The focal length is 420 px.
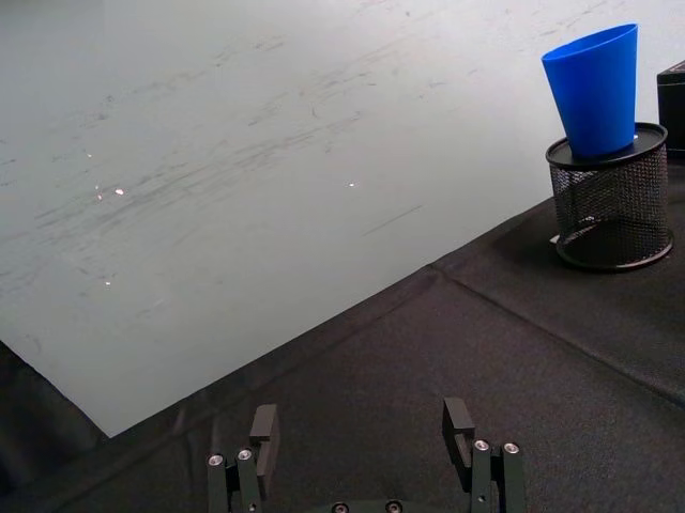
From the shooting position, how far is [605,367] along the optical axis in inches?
10.76

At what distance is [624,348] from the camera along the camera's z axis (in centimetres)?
27.9

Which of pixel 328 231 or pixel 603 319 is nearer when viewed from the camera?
pixel 603 319

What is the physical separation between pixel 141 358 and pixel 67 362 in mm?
104

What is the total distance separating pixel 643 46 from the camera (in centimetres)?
79.2

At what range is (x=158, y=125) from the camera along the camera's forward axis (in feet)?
1.91

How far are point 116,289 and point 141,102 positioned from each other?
0.909ft

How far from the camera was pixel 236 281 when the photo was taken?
26.99 inches

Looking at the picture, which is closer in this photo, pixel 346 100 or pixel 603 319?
pixel 603 319

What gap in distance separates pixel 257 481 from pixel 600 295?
30.1cm

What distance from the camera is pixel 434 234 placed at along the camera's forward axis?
30.28 inches

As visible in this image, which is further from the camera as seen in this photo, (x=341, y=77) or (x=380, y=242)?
(x=380, y=242)

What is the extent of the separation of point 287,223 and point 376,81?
0.26 m

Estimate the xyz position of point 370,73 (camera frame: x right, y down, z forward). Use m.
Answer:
(0.040, -0.273, 0.645)

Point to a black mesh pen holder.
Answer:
(610, 198)

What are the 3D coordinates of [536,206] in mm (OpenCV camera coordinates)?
(223, -51, 488)

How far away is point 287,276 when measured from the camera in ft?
2.33

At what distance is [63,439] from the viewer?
0.60 metres
